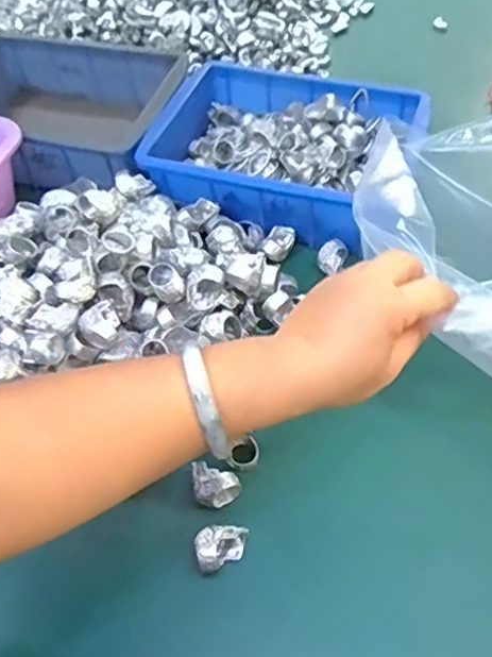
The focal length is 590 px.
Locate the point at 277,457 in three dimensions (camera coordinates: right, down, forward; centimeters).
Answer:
(2.4, 9.3, 42.3)

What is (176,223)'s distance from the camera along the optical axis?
0.515 meters

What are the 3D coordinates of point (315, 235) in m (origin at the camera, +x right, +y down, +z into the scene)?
(0.066, -0.085, 0.545)

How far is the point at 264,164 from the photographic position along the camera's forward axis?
0.562 metres

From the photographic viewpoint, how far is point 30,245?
0.478 meters

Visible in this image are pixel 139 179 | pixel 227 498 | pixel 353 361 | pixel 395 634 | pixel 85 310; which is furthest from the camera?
pixel 139 179

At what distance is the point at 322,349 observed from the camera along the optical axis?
0.321m

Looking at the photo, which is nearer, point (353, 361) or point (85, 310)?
point (353, 361)

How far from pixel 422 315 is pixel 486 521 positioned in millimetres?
156

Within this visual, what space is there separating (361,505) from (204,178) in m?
0.313

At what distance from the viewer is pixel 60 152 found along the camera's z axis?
59.3 centimetres

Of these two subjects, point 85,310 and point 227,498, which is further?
point 85,310

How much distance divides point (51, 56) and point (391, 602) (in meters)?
0.657

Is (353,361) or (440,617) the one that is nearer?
(353,361)

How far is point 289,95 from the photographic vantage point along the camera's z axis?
24.70 inches

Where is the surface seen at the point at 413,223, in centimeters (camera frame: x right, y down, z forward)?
(11.4, -7.0, 39.3)

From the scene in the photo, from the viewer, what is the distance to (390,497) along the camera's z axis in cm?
40.4

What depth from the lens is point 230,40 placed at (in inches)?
29.14

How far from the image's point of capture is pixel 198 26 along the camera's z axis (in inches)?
29.11

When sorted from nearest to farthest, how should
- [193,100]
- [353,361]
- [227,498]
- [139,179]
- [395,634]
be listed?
1. [353,361]
2. [395,634]
3. [227,498]
4. [139,179]
5. [193,100]

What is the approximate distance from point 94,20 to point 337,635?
0.728m

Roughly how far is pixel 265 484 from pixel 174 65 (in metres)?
0.454

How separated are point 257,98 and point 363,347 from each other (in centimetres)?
41.0
